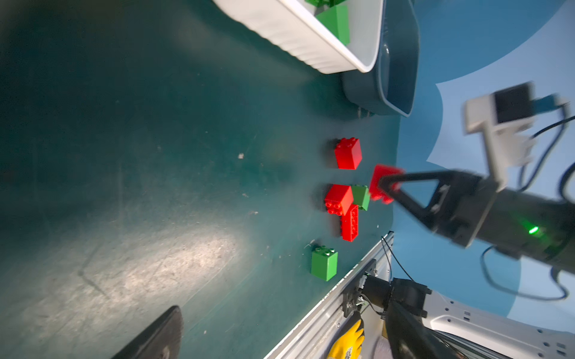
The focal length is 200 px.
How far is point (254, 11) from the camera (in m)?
0.156
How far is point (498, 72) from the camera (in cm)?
51.5
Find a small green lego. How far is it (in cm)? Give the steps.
Pixel: (324, 256)
Opposite edges: (312, 262), (337, 264)
Span in the image = √((337 − 312)² + (264 − 262)²) = 25 px
Physical span ≈ 4.1 cm
Distance from the camera = focal length × physical span ÷ span in the image = 200 × 4.1 ÷ 25 = 32.8 cm
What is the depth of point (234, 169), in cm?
20.2
